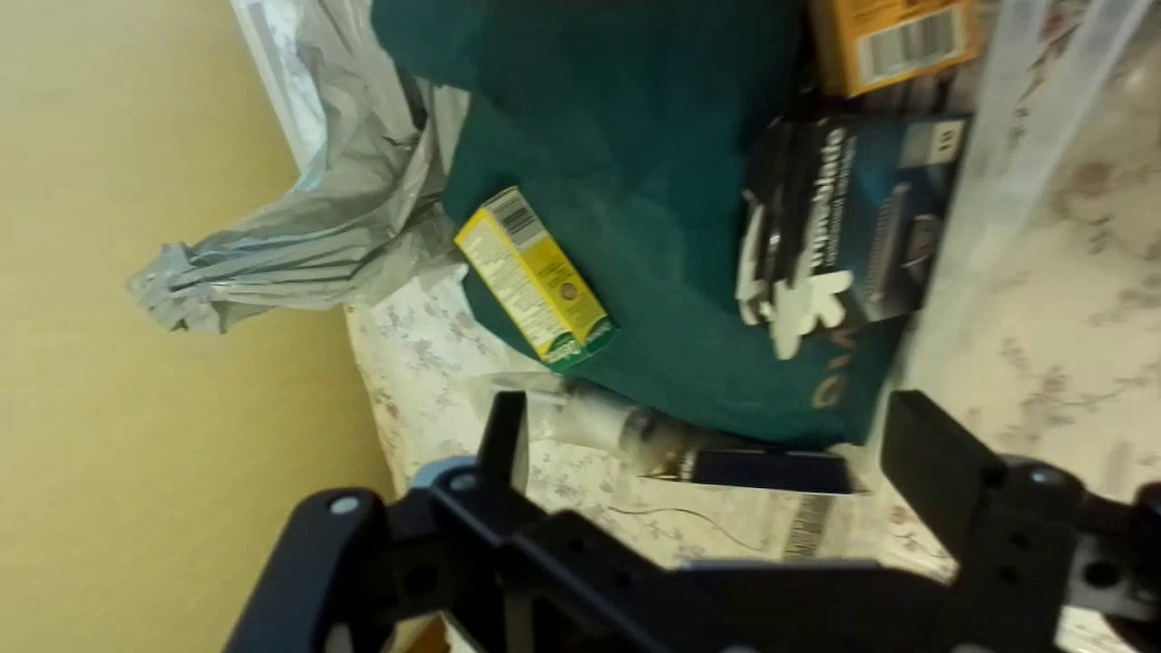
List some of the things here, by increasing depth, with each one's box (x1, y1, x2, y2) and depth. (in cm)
- orange box: [808, 0, 979, 97]; 25.5 cm
- dark green bag: [373, 0, 903, 448]; 27.2 cm
- gray plastic bag: [128, 0, 464, 333]; 43.3 cm

